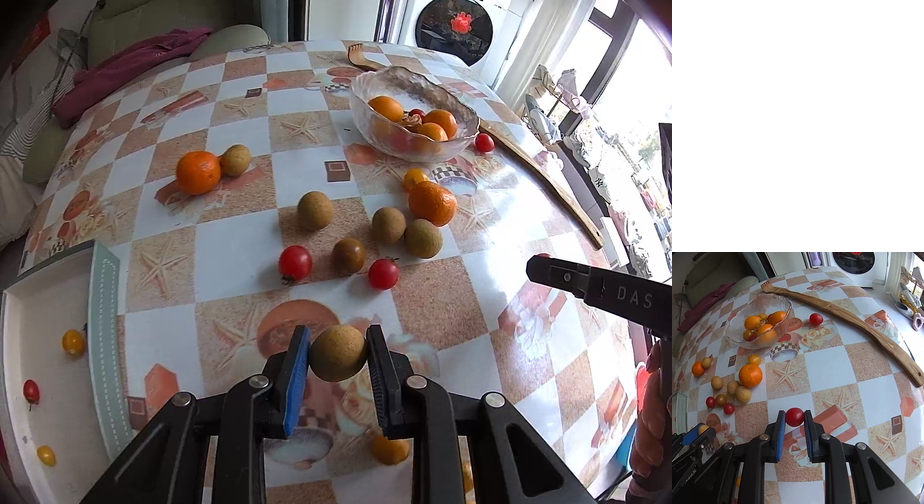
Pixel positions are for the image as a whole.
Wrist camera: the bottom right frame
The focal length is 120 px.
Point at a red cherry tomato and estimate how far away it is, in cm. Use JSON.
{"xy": [794, 417], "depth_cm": 11.5}
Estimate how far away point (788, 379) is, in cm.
17.6
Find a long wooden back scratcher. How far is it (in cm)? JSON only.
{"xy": [845, 315], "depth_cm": 17.4}
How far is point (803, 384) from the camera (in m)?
0.168
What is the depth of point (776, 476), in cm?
13.5
